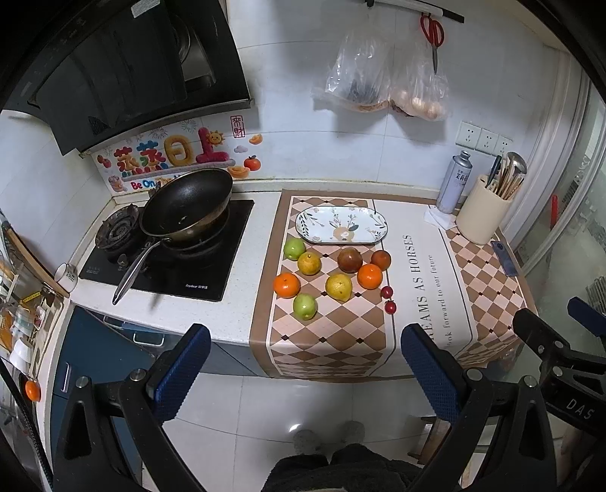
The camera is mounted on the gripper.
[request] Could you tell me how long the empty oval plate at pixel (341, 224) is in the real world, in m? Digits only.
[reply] 0.28
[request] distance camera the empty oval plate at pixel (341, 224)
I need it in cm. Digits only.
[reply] 71
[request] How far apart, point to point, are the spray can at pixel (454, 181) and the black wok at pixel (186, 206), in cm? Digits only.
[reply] 92
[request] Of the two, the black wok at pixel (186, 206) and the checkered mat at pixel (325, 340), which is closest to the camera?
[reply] checkered mat
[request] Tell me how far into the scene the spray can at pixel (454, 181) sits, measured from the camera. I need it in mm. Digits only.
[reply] 649
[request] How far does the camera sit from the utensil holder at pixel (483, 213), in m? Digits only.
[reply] 0.57
